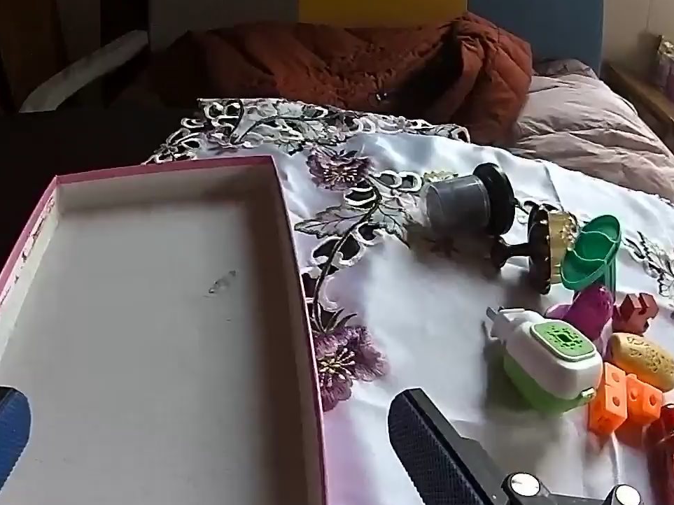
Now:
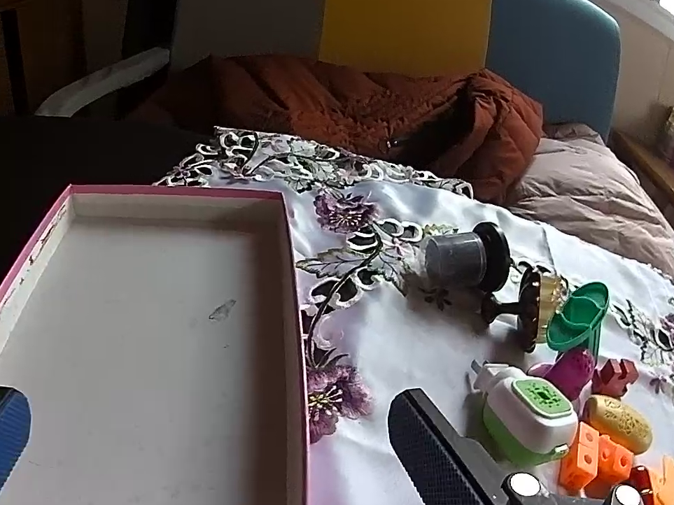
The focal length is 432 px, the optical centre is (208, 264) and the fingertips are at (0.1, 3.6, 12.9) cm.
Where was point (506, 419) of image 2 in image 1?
[527, 366]
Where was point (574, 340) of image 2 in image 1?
[590, 277]
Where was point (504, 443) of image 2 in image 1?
[528, 391]
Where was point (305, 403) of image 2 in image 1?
[315, 371]
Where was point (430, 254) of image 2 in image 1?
[431, 202]
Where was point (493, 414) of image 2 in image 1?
[513, 362]
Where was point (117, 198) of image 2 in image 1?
[105, 183]
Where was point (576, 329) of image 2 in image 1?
[590, 265]
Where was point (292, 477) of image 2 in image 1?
[309, 452]
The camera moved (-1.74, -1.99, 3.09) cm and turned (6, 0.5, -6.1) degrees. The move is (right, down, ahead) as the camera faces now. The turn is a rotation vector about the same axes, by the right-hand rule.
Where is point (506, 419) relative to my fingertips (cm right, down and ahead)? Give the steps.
Match in image 1: (527, 366)
Lens distortion: too large to triangulate
Depth by eye ≈ 18.7 cm
Right of the camera ≈ 16.6 cm
Down from the camera ≈ 8.7 cm
Offset = (right, down, depth) - fingertips = (16.6, 8.7, 18.7) - (0.1, 3.6, 12.9) = (16.5, 5.1, 5.8) cm
Between the fingers? no
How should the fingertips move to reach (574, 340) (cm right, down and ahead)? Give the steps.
Match in image 1: (590, 277)
Lens distortion: too large to triangulate
Depth by eye ≈ 20.5 cm
Right of the camera ≈ 24.2 cm
Down from the camera ≈ 5.0 cm
Offset = (right, down, depth) - fingertips = (24.2, 5.0, 20.5) - (0.1, 3.6, 12.9) = (24.1, 1.4, 7.6) cm
Between the fingers? no
